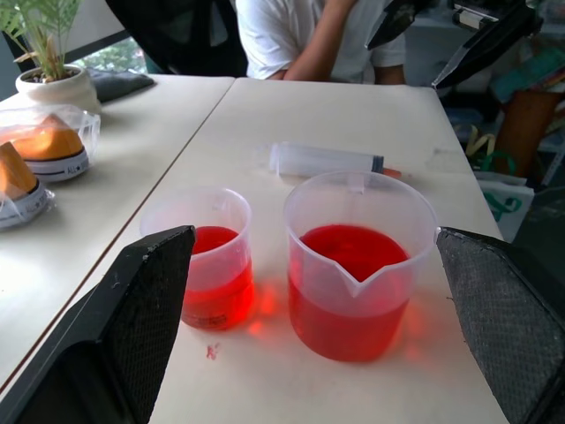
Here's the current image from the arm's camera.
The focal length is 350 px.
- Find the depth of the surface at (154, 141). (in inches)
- 19.8 in or so.
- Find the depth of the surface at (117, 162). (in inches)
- 18.1 in or so.
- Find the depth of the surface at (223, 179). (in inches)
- 16.8 in or so.
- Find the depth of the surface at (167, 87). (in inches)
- 27.1 in or so.
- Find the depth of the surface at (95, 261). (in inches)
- 12.7 in or so.
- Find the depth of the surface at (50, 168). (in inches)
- 15.6 in or so.
